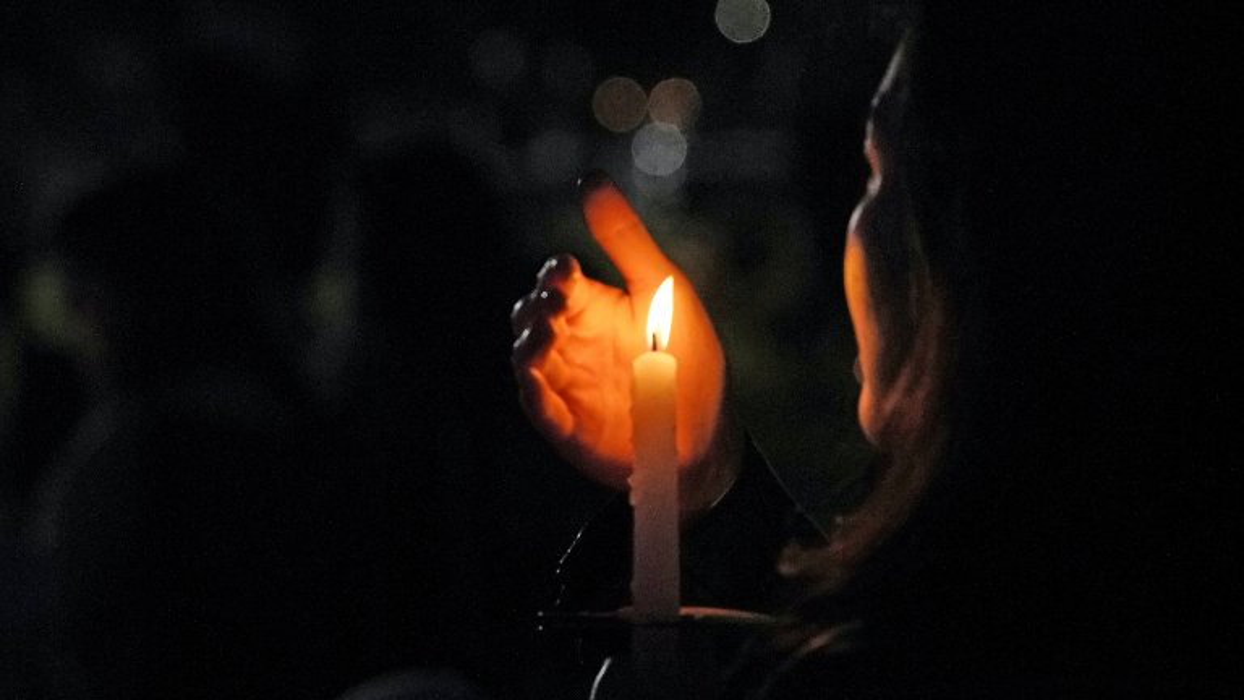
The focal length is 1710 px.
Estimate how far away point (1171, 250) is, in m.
0.770
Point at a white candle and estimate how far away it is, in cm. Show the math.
Pixel: (656, 469)
Edges: (650, 621), (669, 277)
Span in pixels = √((669 - 650)² + (621 - 277)²) = 345 px
True span ≈ 14.0 cm
Distance from the camera = focal length × true span / span in pixels = 1710 × 14.0 / 345 = 69.4 cm
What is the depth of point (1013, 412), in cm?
76.2
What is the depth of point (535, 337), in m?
0.819
